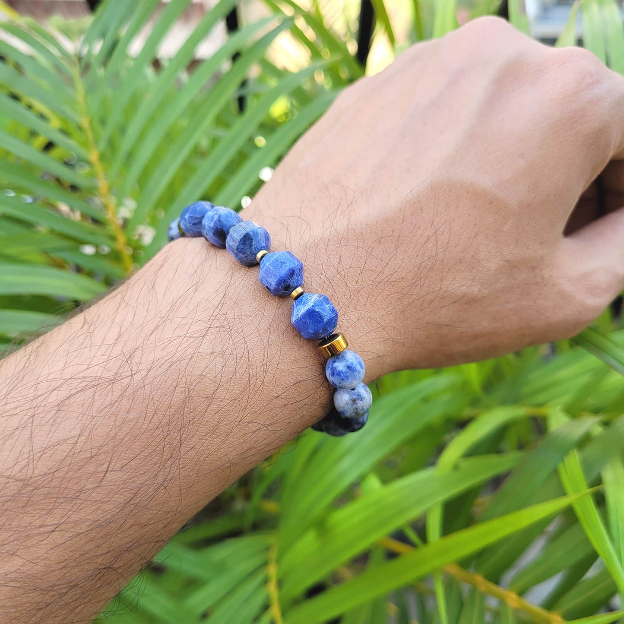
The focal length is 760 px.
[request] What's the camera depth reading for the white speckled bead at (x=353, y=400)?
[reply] roughly 6.4 in
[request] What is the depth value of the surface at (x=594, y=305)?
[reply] roughly 7.1 in
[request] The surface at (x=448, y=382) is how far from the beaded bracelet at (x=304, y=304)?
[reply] roughly 3.0 in
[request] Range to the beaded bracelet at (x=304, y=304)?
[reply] roughly 6.3 in
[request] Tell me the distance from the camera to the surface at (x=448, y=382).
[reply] roughly 8.7 in
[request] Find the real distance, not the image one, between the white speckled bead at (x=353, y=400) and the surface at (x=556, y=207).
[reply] roughly 2.6 in
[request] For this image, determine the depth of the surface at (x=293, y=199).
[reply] roughly 7.3 in
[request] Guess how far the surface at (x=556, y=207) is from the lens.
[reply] roughly 6.9 in
